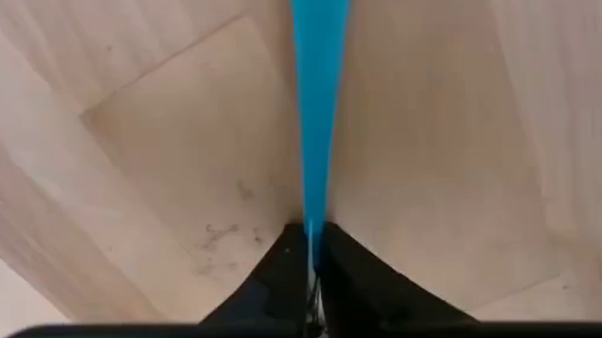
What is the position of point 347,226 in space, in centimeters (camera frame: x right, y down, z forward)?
(1.2, 1.6, 10.5)

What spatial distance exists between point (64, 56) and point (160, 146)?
0.087 ft

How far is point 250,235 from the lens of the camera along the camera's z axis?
0.336 ft

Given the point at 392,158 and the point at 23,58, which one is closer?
the point at 23,58

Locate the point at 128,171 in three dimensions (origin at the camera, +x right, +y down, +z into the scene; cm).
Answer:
(-4.1, 0.1, 9.0)

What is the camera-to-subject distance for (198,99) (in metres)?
0.08

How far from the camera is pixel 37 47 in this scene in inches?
2.94

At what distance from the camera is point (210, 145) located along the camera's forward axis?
8.9 cm

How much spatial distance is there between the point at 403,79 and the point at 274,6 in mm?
32

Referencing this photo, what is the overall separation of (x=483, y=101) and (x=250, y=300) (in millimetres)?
70

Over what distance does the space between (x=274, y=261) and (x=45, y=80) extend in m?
0.06

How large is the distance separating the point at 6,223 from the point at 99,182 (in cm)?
2.7

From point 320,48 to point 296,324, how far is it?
5.5cm

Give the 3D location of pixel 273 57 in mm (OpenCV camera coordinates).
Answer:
(-6, -24, 82)

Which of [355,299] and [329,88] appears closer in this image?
[355,299]

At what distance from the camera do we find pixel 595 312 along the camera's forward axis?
134mm

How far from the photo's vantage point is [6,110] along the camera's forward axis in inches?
3.12

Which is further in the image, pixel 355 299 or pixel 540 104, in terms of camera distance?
pixel 540 104

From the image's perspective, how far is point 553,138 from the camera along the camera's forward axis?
100mm

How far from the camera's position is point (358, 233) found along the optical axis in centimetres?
10.7

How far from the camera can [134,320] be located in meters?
0.11
